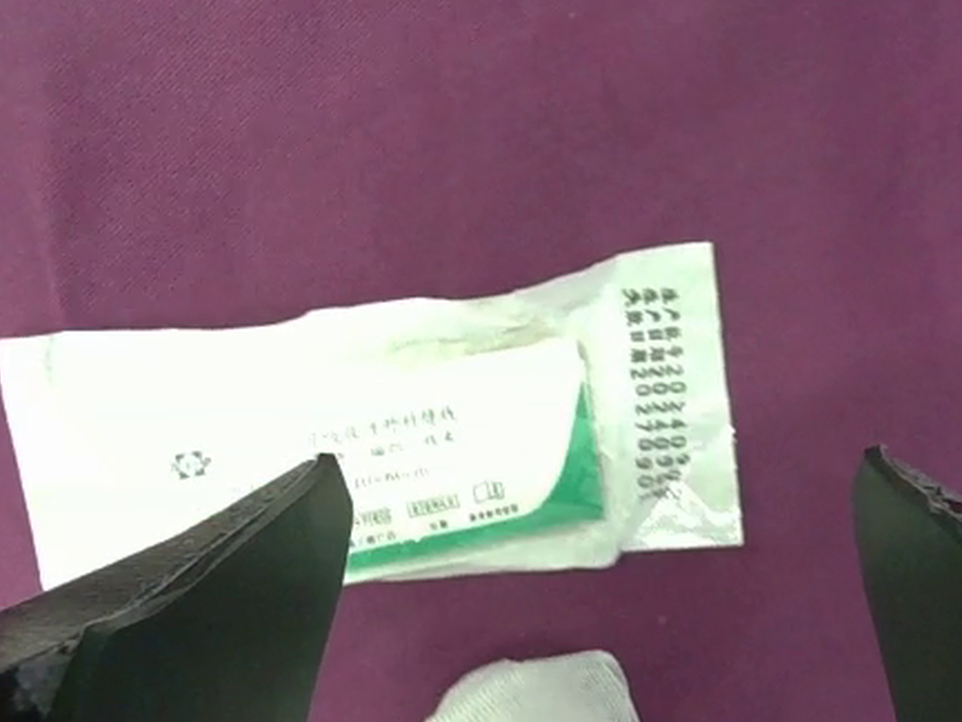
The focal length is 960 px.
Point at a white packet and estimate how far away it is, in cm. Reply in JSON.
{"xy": [458, 394], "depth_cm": 17.7}
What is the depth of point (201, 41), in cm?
16.4
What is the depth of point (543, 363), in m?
0.179
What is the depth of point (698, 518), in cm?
18.8
